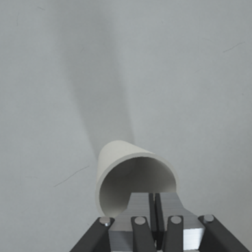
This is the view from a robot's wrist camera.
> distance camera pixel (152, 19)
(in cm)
22.3 centimeters
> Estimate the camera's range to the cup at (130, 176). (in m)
0.229 meters
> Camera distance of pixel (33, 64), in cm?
20.3 centimeters
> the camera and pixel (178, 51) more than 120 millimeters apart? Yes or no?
Yes
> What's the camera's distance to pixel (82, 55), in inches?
8.4 inches
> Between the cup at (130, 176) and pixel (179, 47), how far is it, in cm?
16.3 centimeters
